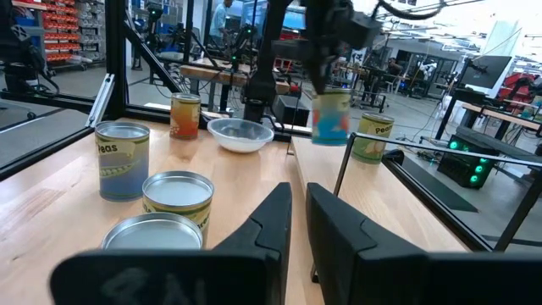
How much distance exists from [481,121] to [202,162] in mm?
3326

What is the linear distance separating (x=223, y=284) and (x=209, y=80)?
5.798 feet

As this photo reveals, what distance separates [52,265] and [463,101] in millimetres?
3492

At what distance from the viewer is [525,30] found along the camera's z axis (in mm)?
3333

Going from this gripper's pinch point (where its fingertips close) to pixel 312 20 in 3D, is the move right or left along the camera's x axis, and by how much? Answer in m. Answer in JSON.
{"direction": "right", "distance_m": 0.051}

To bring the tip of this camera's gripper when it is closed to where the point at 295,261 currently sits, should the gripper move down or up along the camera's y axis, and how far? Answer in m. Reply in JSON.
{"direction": "down", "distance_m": 0.117}

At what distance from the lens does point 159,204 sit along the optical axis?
241mm

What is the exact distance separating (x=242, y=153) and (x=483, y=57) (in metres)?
3.272

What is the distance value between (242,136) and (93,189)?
14.13 inches

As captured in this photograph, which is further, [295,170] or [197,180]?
[295,170]

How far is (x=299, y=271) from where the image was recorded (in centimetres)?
32.4

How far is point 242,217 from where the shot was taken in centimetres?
40.6

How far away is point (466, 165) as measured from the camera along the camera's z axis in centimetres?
288.8

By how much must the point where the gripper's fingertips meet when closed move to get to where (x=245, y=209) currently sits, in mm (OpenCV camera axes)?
(-51, 70, 318)

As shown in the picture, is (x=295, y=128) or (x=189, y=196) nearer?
(x=189, y=196)

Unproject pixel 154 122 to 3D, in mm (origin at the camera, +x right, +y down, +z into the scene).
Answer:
(-314, -81, 735)

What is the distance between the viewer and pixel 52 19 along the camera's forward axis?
3412mm

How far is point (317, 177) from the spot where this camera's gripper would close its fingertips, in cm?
38.2

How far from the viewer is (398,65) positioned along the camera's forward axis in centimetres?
426.6

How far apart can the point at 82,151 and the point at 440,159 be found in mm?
3824

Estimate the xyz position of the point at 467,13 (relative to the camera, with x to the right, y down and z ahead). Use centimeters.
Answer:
(276.1, -194.7, 380.9)

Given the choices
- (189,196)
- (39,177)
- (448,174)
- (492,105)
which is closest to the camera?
(189,196)

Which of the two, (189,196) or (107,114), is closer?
(189,196)

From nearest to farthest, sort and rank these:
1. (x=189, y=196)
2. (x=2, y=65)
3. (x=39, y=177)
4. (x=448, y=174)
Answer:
(x=189, y=196)
(x=39, y=177)
(x=2, y=65)
(x=448, y=174)

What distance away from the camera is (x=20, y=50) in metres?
0.683

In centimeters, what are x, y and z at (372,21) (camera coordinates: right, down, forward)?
(14.6, -18.9, 39.3)

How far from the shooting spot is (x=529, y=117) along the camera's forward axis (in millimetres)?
2300
